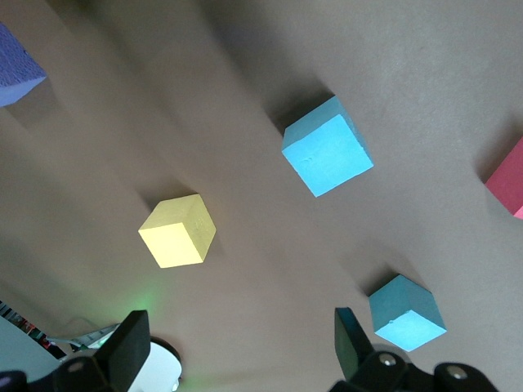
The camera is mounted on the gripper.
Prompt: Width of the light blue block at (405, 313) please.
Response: approximately 9.0 centimeters

